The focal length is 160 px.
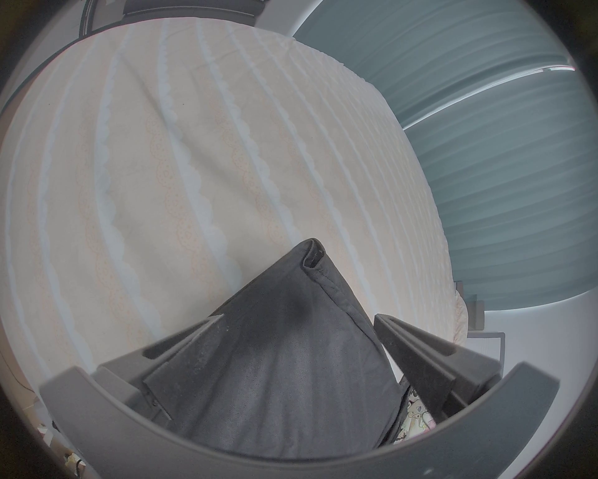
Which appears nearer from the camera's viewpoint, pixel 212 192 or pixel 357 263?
pixel 212 192

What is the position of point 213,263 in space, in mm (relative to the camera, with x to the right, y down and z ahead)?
(-71, 20, 124)

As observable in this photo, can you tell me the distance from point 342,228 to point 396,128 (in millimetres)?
824

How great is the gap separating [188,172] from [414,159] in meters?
0.98

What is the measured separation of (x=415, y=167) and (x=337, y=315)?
0.82 meters

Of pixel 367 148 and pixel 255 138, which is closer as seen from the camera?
pixel 255 138

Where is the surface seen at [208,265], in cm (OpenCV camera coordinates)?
(-7.4, 2.1, 12.1)

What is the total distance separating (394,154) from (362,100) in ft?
0.75

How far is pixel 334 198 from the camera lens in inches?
8.83

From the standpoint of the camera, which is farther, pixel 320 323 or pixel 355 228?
pixel 355 228

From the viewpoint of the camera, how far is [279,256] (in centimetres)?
16.1

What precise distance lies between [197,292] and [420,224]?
0.62 m

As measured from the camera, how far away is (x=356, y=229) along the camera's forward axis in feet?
0.79

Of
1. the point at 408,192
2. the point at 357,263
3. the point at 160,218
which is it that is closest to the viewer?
the point at 160,218

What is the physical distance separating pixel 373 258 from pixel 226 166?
250 millimetres

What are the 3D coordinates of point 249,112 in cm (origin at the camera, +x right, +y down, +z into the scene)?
(-6.4, -16.3, 16.9)

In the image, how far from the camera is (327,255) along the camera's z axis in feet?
0.63

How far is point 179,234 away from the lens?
11.2 centimetres

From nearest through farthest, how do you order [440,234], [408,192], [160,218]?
[160,218]
[408,192]
[440,234]

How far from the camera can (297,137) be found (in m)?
0.21

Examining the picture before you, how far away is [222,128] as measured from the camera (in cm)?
14.7

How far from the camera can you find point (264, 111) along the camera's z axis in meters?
0.18

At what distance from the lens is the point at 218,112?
0.477 ft
